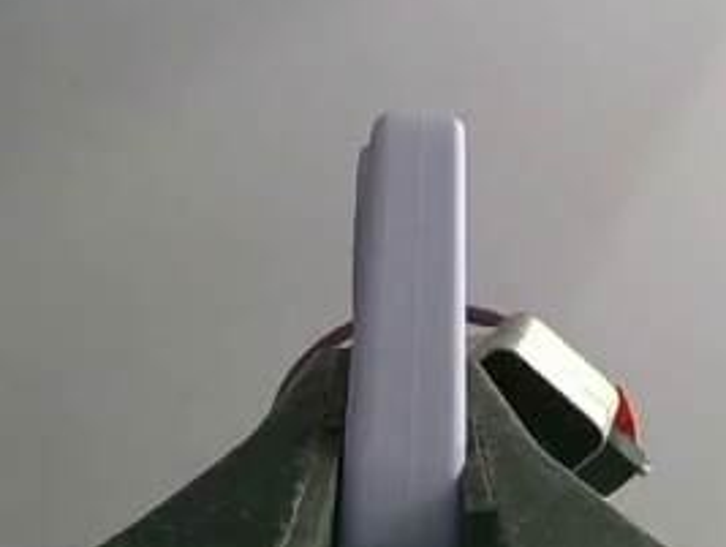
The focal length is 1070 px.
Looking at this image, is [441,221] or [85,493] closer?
[441,221]

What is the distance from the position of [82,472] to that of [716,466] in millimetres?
466

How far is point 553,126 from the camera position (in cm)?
79.1

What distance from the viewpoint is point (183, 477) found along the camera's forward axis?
79.4cm

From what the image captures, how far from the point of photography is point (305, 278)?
79.8cm

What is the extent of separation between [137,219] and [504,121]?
28.4 cm

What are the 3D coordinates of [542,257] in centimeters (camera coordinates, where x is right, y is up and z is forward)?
(13.3, 1.2, 78.4)

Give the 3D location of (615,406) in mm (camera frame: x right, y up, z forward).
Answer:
(73, -38, 304)

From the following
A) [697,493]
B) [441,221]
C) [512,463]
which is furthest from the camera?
[697,493]

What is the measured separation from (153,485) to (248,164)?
0.247 m

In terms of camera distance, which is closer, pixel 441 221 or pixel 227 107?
pixel 441 221

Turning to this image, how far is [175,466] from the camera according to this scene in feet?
2.607

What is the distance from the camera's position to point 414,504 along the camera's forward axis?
4.06 inches

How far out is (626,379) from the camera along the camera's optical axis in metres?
0.777

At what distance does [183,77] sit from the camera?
809 mm

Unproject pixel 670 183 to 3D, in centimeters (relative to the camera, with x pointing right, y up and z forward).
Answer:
(23.0, 6.7, 78.4)

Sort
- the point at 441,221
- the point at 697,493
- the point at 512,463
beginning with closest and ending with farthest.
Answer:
1. the point at 512,463
2. the point at 441,221
3. the point at 697,493

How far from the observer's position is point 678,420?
77.8 centimetres

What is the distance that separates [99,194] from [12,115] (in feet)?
0.291

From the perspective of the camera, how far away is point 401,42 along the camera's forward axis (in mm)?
805

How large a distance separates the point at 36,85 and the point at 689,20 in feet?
1.622

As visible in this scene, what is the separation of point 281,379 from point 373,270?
26.80 inches

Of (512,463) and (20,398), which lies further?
(20,398)
